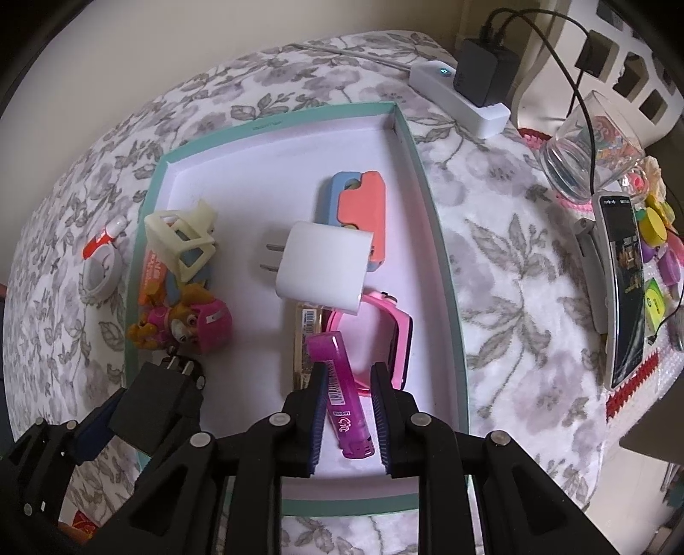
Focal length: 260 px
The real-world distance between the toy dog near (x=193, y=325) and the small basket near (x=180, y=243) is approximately 5 centimetres.
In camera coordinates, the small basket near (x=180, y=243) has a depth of 14 centimetres.
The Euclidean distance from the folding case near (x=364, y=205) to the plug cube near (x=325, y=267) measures 6 centimetres.
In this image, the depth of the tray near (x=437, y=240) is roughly 15 centimetres.
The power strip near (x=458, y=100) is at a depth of 18 centimetres.
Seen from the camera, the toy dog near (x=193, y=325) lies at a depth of 14 centimetres.
